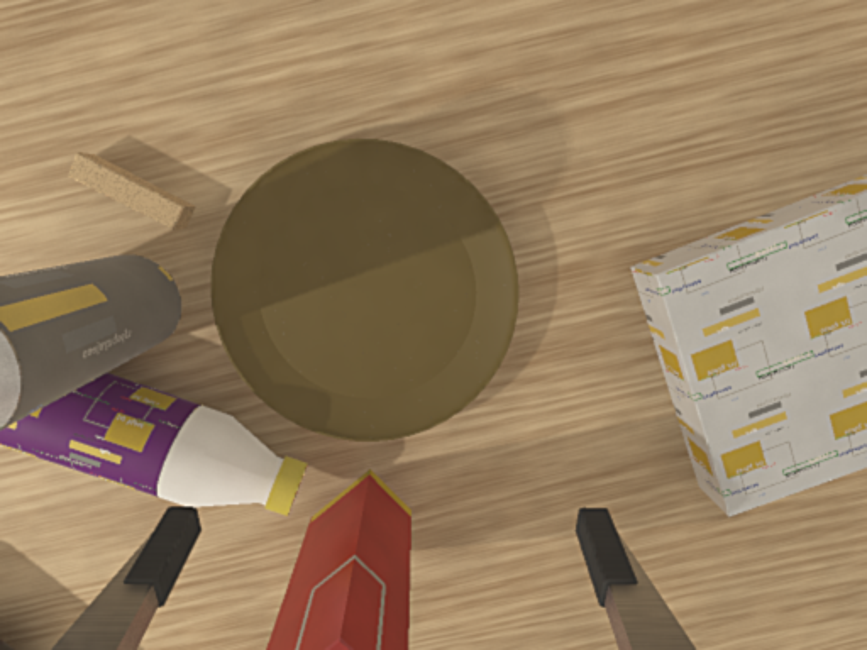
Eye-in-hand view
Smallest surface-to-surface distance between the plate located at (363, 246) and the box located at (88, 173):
2.1 cm
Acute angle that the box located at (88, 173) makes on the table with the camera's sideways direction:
28°
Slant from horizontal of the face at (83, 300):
90°
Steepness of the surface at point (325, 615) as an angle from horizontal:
90°
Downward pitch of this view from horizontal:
77°
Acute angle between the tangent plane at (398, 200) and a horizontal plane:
0°
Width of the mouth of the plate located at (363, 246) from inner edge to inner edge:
16.4 cm
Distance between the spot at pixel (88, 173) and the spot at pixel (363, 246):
14.2 cm
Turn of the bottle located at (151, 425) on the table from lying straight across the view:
22°
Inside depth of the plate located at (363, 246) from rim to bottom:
1.2 cm
